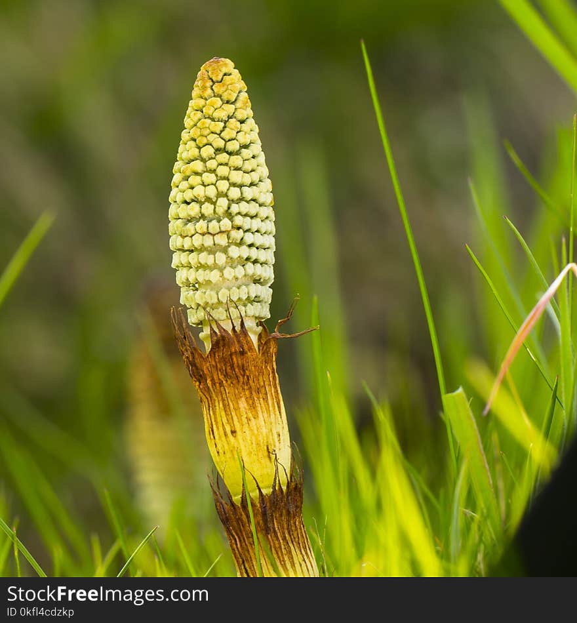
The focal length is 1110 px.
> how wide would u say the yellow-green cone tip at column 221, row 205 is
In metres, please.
0.022 metres
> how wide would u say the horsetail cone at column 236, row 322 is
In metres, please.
0.025 metres
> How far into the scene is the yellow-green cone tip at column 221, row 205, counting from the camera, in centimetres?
23.7 centimetres
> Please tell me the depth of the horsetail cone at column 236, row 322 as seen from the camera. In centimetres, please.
25.1 centimetres
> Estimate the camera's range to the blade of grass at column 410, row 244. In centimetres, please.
26.4 centimetres
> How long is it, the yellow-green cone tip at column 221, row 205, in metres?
0.063 metres
